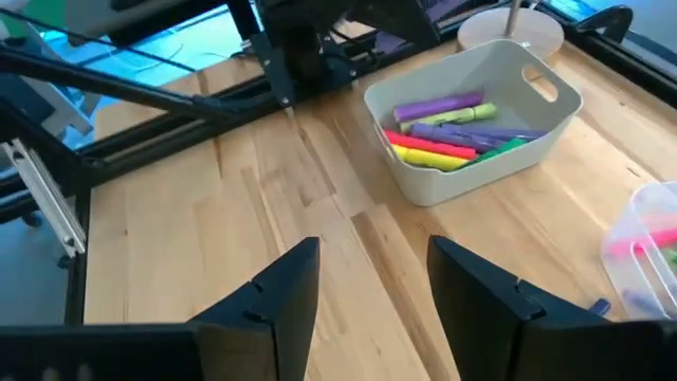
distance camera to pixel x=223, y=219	42.0 cm
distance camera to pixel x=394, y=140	41.8 cm
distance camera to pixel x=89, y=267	41.2 cm
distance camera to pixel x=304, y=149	46.4 cm
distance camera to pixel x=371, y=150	44.3 cm
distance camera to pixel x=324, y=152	45.4 cm
